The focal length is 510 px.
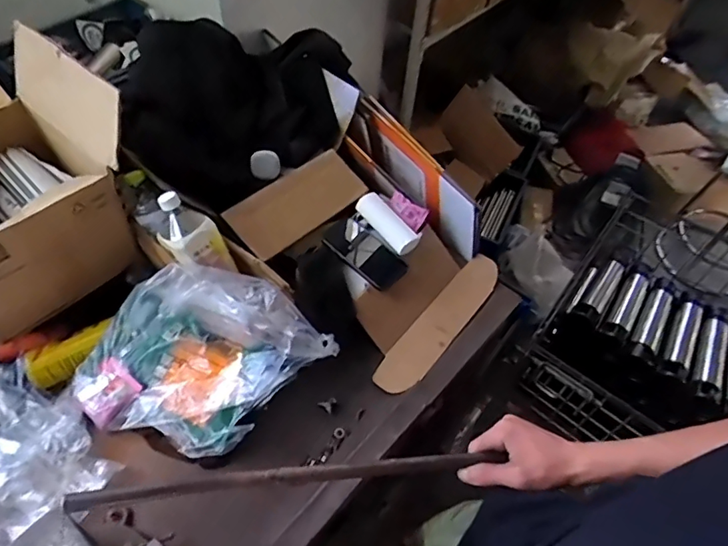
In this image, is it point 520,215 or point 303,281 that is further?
point 520,215

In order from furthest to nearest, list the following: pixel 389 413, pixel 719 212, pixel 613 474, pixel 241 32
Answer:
pixel 719 212, pixel 241 32, pixel 389 413, pixel 613 474

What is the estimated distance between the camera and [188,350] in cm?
80.4

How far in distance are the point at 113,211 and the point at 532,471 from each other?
718 mm

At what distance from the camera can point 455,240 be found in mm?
1083

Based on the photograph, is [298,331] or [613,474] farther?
[298,331]

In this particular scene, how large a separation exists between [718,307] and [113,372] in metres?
1.476

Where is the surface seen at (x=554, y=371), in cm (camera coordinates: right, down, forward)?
(38.4, 19.8, 102.5)

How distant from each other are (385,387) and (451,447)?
82.5cm

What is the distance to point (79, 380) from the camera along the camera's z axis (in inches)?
31.14

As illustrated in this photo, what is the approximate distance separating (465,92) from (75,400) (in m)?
1.767

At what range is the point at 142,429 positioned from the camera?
2.622 ft

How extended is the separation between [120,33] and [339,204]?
842mm

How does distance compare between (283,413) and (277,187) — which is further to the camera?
(277,187)

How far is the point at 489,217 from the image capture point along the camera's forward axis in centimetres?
234.6

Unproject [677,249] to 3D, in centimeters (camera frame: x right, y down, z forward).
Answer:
(107.4, -8.1, 174.9)

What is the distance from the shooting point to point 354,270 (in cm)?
93.8

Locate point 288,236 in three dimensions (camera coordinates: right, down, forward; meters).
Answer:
(-0.147, -0.071, 0.985)

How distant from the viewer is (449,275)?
3.292ft

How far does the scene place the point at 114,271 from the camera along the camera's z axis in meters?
0.884

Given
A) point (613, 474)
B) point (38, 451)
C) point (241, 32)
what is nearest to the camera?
point (613, 474)

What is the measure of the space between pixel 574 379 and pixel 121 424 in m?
0.825

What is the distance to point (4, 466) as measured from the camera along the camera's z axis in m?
0.691
